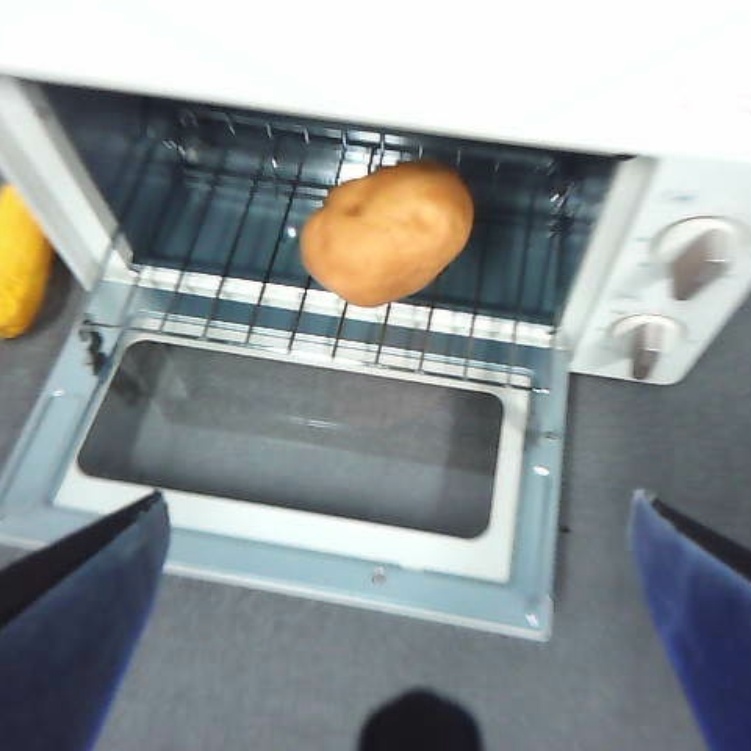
Please give the horizontal and the vertical move that line up the jaws with the orange-brown potato. I need it in cm.
=> left by 1.2 centimeters and up by 1.4 centimeters
With 25 centimeters more along my pointing direction, would I still be short of the cream-white oven? (Y/N)
=> N
how far is the cream-white oven off the gripper line vertically in the hand cam
I need it in cm.
=> up by 8.5 centimeters
What forward advance puts the fingertips level with the orange-brown potato (cm)?
=> 21.8 centimeters
Is the cream-white oven rightward of where the gripper currently is? (Y/N)
=> N
Should the end effector go left or right so it's aligned with the yellow-orange ball?
=> left
